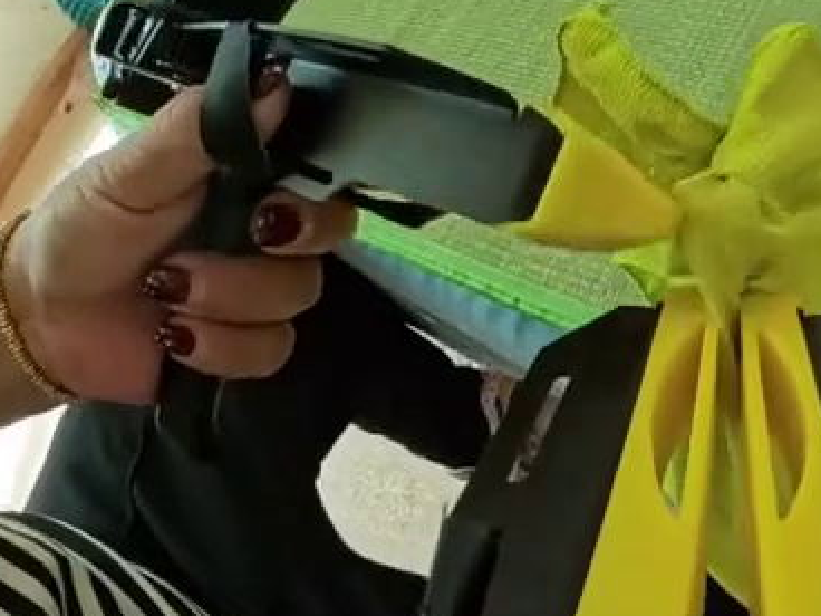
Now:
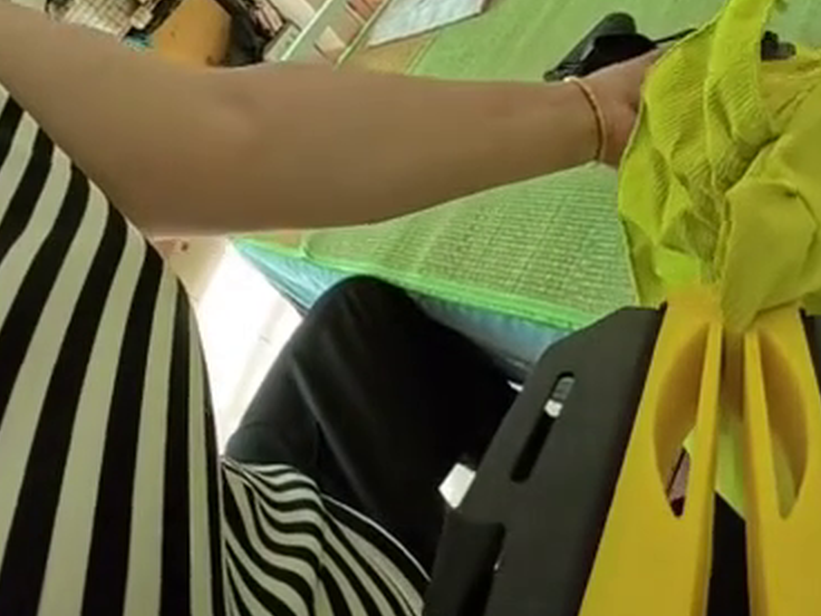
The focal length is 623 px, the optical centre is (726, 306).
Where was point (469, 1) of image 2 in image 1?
out of view
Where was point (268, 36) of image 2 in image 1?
out of view
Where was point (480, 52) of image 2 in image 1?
out of view
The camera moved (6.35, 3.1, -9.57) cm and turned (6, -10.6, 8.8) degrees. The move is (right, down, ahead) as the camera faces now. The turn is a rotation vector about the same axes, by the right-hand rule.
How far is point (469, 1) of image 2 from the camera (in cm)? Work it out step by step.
Match in image 1: out of view, so can't triangulate
Estimated depth ≈ 76.6 cm
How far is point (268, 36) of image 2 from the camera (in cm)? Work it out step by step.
Match in image 1: out of view, so can't triangulate
Estimated depth ≈ 160.7 cm
